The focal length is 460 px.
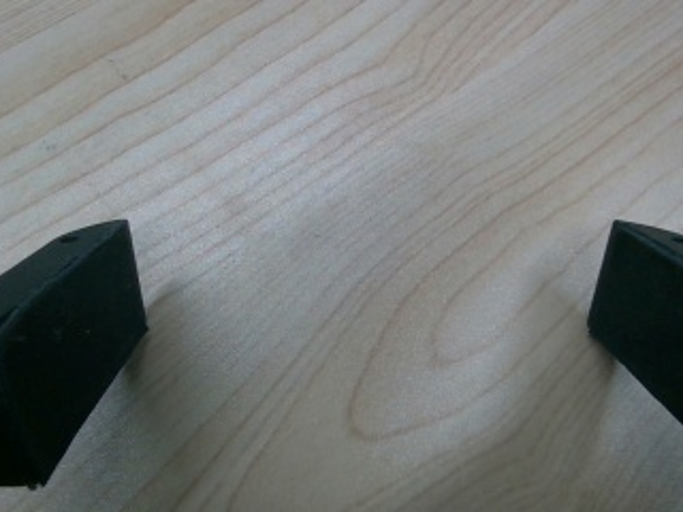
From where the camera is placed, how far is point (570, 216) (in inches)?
4.17

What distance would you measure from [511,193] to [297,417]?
6.9 centimetres

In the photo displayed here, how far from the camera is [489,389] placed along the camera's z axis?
3.61 inches

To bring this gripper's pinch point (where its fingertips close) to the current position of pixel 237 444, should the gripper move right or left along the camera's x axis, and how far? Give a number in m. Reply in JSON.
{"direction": "left", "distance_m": 0.023}

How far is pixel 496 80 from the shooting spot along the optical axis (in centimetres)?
12.0

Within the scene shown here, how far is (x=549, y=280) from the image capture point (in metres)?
0.10

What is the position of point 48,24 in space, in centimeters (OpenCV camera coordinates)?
(-7.9, -6.3, 12.4)

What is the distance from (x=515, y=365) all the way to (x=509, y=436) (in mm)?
14

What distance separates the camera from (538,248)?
103 mm

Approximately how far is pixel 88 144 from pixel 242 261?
49 millimetres

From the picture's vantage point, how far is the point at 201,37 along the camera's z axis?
4.84 inches

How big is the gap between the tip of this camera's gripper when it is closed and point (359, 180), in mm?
13

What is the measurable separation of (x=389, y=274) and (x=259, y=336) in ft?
0.10

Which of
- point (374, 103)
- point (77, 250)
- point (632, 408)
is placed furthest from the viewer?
point (374, 103)

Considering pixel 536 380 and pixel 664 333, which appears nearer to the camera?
pixel 664 333

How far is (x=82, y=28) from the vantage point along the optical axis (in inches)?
4.85

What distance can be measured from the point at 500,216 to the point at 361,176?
33 mm

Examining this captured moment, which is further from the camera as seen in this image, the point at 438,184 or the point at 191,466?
the point at 438,184

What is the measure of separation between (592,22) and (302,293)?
11.0cm

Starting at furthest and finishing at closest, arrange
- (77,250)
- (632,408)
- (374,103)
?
(374,103), (632,408), (77,250)

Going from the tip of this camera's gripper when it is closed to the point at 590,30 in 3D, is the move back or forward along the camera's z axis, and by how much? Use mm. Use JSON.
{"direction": "forward", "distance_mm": 19}

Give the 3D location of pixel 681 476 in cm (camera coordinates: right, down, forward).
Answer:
(6.4, 4.1, 8.7)

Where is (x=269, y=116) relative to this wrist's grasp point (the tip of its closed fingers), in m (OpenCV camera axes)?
(-0.021, -0.030, 0.006)

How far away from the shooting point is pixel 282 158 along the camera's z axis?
0.360 feet

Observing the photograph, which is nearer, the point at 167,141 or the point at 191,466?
the point at 191,466

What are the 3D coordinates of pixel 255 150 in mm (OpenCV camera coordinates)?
(-21, -25, 110)

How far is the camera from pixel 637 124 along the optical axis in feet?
0.38
